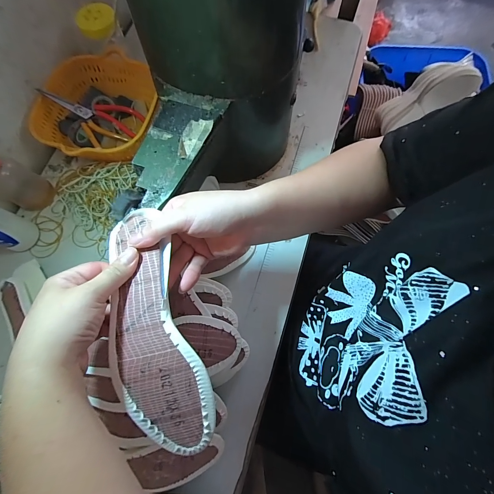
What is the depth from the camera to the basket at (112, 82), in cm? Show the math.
Edge pixels: (31, 105), (156, 105)
Physical span parallel to the image plane ≈ 23.8 cm
Span in the image = 156 - 31 = 125 px
Focal length ≈ 270 px
Depth = focal length · physical span / span in the image = 270 · 23.8 / 125 = 51.4 cm
